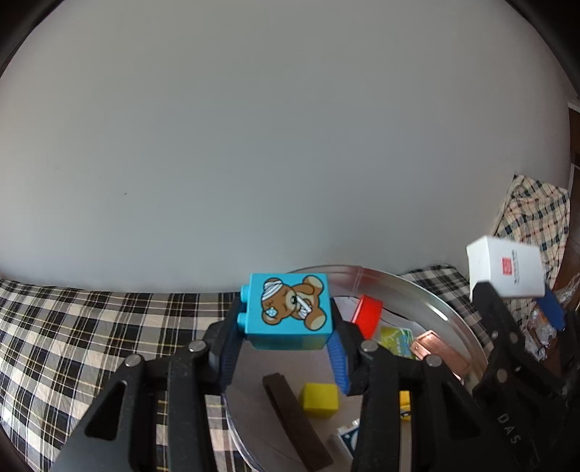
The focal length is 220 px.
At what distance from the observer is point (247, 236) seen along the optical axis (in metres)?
0.275

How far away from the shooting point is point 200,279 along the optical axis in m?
0.286

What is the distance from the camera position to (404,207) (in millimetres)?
313

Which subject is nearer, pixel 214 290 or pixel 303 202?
pixel 303 202

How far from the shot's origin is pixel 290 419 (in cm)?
13.2

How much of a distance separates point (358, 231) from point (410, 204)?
0.348 feet

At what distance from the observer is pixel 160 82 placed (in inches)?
6.35

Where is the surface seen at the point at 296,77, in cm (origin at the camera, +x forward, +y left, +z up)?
(19.3, -1.4, 18.9)

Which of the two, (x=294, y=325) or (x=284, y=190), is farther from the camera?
(x=284, y=190)

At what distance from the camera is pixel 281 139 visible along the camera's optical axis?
22.8cm

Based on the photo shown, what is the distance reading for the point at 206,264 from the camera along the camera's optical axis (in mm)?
279

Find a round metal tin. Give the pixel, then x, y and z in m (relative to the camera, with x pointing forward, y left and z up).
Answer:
[423,305], at (0.239, -0.180, -0.075)

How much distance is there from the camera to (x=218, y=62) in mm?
166

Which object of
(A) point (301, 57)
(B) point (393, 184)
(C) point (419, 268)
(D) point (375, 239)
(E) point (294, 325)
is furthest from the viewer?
(C) point (419, 268)

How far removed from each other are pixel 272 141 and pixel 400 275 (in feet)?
1.101

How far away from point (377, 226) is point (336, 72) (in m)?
0.227

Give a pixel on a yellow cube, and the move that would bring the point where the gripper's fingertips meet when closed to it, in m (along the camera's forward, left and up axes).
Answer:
[321,399], offset (0.014, -0.030, -0.085)

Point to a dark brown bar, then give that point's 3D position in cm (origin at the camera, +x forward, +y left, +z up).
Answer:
(295,421), at (13.1, -0.9, -13.2)

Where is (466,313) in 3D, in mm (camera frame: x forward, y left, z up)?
(288, -332, -119)

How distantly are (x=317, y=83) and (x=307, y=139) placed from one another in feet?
0.235
